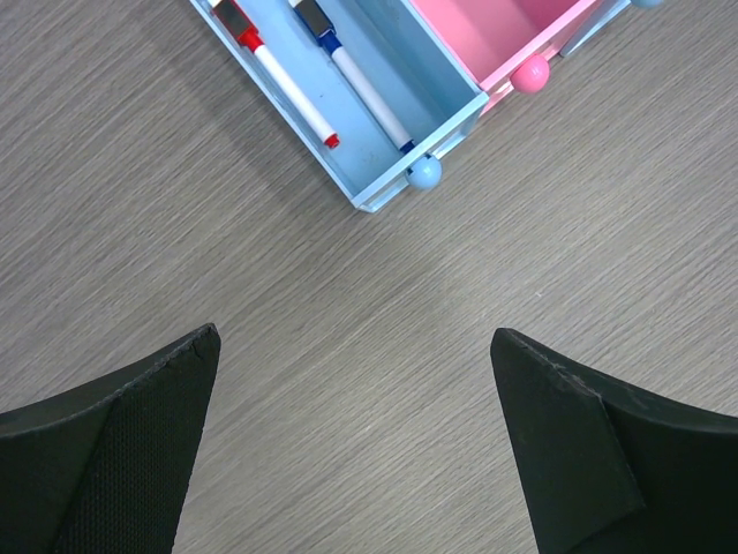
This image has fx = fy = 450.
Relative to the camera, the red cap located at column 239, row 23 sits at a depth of 10.1 in.
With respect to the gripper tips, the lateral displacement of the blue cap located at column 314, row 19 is 1.0 in to the left.
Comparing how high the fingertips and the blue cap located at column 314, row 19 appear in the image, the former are lower.
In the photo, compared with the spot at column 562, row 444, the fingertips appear higher.
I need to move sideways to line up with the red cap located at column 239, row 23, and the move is 2.7 in to the left.
